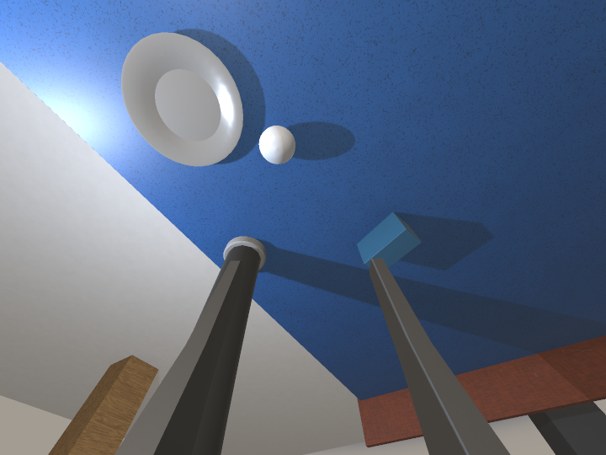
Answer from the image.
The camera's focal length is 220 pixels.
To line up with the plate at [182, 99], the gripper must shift left.
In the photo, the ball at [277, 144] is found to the left of the gripper.
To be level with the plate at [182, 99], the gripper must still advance 29.1 centimetres.
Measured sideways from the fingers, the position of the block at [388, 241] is 15.5 centimetres to the right.
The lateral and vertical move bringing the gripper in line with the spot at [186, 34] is 16.0 centimetres to the left and 15.5 centimetres up.
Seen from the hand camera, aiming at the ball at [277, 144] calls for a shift up.
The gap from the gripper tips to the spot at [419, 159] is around 36.3 centimetres.
